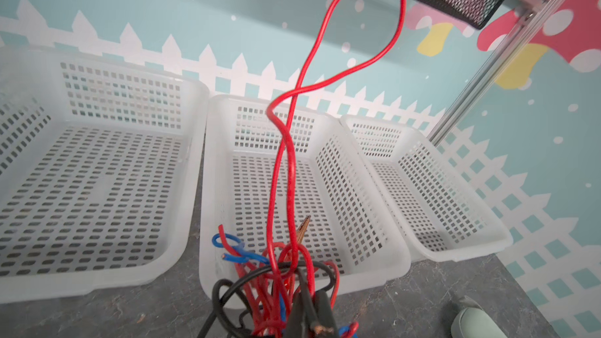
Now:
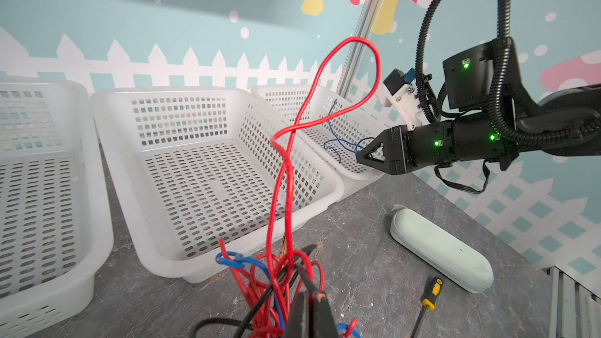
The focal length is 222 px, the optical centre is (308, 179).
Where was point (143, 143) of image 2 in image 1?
[236, 143]
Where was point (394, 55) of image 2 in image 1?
[514, 115]
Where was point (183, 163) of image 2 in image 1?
[261, 171]
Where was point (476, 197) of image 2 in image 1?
[589, 331]
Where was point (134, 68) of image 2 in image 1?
[249, 78]
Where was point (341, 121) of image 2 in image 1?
[423, 168]
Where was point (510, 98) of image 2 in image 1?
moved
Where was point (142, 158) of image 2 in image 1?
[231, 156]
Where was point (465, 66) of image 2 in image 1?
moved
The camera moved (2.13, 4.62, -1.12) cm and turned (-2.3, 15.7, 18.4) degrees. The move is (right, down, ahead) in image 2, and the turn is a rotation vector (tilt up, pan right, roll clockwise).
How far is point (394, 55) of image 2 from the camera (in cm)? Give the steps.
In image 1: (514, 115)
Lens distortion: small, but non-square pixels can throw off triangulation
Estimated depth ≈ 66.8 cm
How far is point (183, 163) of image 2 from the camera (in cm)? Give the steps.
In image 1: (261, 171)
Lens distortion: small
Without the rotation = (261, 171) rotated by (2.3, -15.7, -18.4) degrees = (191, 188)
Disparity in y = 188 - 163 = 25 px
Pixels from centre = 188 - 179 = 9 px
Depth = (focal length * move down - pixels from centre * move ahead) / disparity = (222 * 4.62 - 9 * (-1.12)) / 25 = (1025.64 - (-10.08)) / 25 = 1035.72 / 25 = 41.4 cm
